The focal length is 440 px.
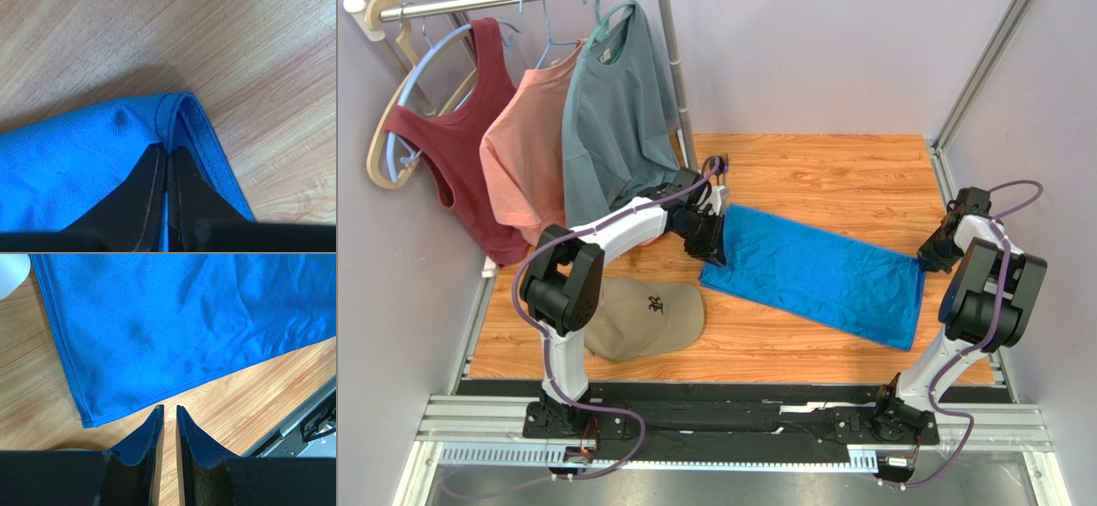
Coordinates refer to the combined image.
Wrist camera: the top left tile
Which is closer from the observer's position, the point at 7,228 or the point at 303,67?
the point at 303,67

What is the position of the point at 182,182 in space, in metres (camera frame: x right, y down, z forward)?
(0.004, 0.014, 0.108)

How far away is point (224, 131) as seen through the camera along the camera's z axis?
0.16 metres

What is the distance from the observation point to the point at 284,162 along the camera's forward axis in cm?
16.1

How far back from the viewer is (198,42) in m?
0.14

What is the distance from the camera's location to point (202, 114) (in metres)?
0.15

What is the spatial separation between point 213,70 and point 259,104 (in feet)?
0.07

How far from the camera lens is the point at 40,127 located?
164 millimetres

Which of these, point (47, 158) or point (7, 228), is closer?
point (47, 158)

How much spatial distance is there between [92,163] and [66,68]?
1.68 inches

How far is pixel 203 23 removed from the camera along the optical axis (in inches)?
5.38

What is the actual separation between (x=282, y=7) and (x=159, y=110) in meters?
0.05

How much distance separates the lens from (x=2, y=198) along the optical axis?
0.628 ft

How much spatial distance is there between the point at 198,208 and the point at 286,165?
0.259 ft

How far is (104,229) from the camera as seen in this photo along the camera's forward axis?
0.262 ft

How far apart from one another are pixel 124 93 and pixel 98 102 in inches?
0.41

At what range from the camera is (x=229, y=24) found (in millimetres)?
136

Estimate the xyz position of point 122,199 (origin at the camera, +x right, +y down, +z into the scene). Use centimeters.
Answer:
(-1.0, 1.6, 9.7)

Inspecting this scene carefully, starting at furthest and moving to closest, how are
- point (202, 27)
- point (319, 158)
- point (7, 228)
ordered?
point (7, 228) > point (319, 158) > point (202, 27)

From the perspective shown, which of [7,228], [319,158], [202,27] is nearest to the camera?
[202,27]

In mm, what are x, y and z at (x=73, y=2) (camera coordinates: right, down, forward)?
(-31, -40, 138)

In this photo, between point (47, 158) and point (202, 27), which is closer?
point (202, 27)

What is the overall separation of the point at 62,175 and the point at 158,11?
0.269ft
